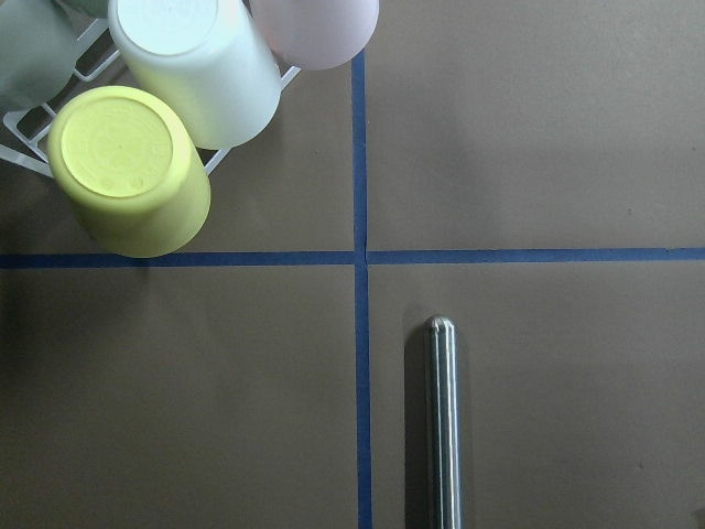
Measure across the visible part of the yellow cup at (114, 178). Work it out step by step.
True size ≈ 5.6 cm
Endpoints: (71, 200), (191, 140)
Size in the image = √((191 − 71)² + (200 − 140)²) = 134 px
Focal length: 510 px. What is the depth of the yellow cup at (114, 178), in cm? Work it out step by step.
Depth = focal length × true size / size in the image = 510 × 5.6 / 134 = 21.3 cm
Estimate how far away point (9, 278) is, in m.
0.362
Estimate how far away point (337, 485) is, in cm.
36.8
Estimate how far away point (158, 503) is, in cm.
36.0
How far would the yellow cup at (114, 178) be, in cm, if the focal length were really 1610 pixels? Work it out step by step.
Depth = focal length × true size / size in the image = 1610 × 5.6 / 134 = 67.3 cm
